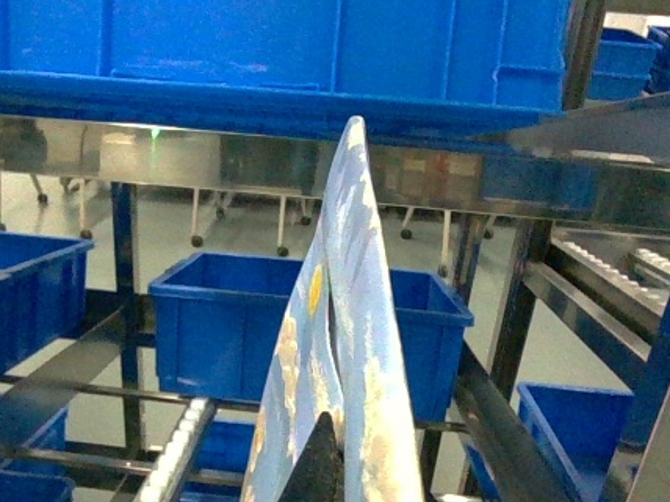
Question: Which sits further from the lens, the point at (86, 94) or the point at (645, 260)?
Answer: point at (645, 260)

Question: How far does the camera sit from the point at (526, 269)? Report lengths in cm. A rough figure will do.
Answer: 109

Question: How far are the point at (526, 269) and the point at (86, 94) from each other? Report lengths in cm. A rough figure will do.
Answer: 86

